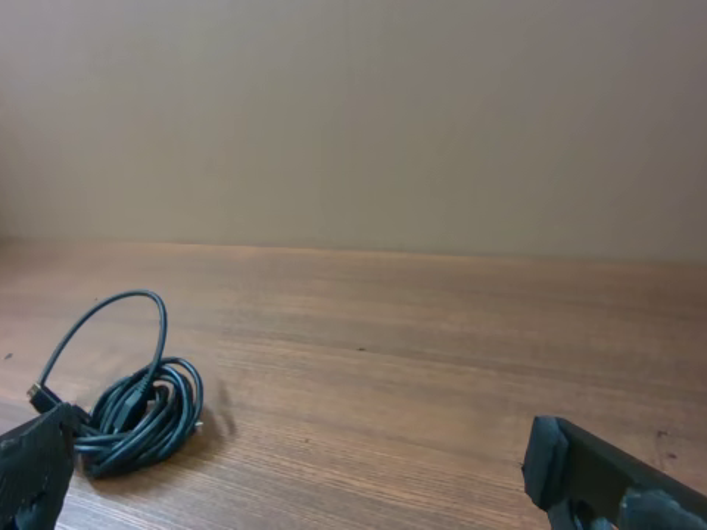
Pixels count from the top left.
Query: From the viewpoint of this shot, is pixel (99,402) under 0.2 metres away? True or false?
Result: false
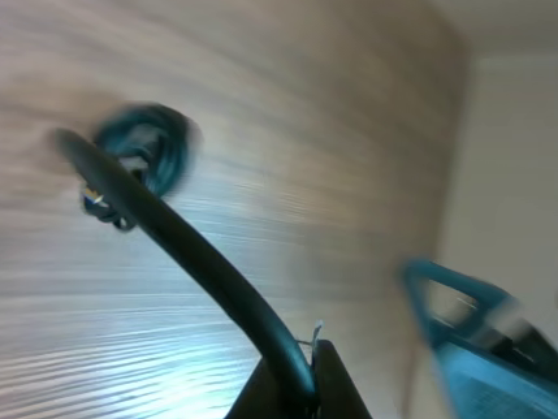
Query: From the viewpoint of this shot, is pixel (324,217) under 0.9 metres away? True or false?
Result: true
